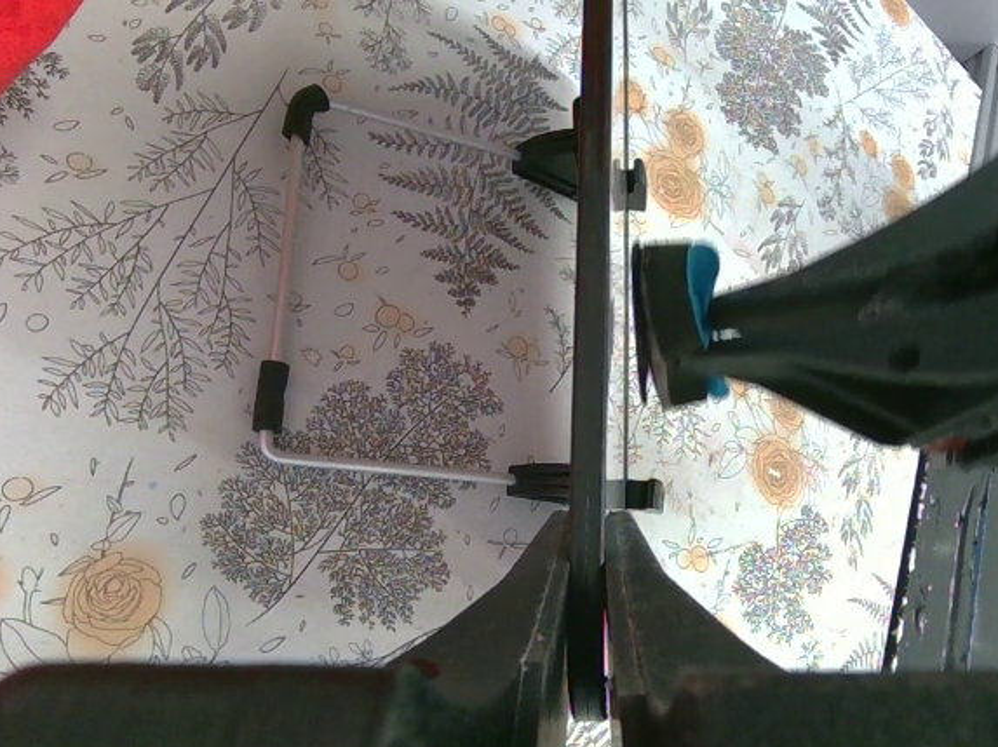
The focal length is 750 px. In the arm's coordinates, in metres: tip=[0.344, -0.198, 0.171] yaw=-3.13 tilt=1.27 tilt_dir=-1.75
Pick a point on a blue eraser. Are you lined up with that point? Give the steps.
Blue eraser: pixel (704, 265)
Spot straight below the gripper: (369, 600)
Offset right in the image ≈ 0.057 m
Offset up in the image ≈ 0.091 m
Image right, in the arm's axes = (cos(yaw), sin(yaw)) = (cos(-3.13), sin(-3.13)) = (-1.000, -0.012)
Image up, in the arm's axes = (-sin(yaw), cos(yaw)) = (0.012, -1.000)
Move = offset right × image right + offset up × image up = 0.057 × (-1.000, -0.012) + 0.091 × (0.012, -1.000) = (-0.056, -0.092) m
Target = tip + move = (0.344, -0.198) + (-0.056, -0.092) = (0.288, -0.290) m
Length of the move = √((-0.056)² + (-0.092)²) = 0.108 m
Lined up (within 0.02 m)? 0.108 ≥ 0.02, so no
